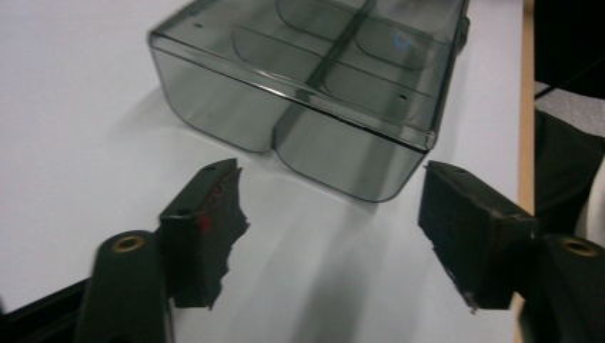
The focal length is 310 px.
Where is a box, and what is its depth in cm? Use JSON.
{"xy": [314, 92], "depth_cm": 12.2}
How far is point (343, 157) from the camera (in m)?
0.13
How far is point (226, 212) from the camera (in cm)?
8.4
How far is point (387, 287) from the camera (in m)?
0.13
